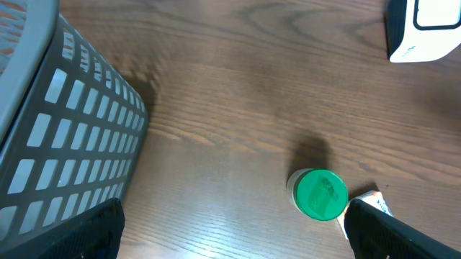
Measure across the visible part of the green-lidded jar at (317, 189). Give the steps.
Real size ≈ 6.4 cm
Opposite edges: (317, 169), (317, 219)
Size in pixels = 219 − 169 = 50 px
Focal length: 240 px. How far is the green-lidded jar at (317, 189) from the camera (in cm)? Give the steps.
Distance from the camera = focal length × real size / size in pixels = 240 × 6.4 / 50 = 30.7 cm
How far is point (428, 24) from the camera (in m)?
0.344
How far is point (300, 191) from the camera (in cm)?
30.3
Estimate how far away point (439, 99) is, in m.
0.391
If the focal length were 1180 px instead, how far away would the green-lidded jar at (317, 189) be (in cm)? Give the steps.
Distance from the camera = focal length × real size / size in pixels = 1180 × 6.4 / 50 = 151.0 cm
